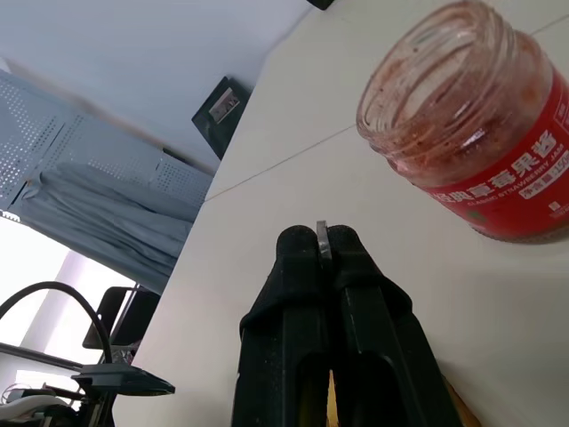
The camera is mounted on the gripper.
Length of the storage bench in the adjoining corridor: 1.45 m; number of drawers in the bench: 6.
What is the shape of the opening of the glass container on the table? Round
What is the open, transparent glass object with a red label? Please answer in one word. Jar
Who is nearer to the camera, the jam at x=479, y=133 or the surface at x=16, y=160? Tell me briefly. It looks like the jam at x=479, y=133 is nearer.
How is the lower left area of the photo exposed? The lower left area is overexposed, with bright patches that appear almost pure white.
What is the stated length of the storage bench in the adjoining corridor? The stated length of the storage bench is 1.45 m.
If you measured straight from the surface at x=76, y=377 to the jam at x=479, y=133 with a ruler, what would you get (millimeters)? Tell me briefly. Estimated: 267 mm.
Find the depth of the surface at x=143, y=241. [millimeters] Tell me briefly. About 1304 mm from the camera.
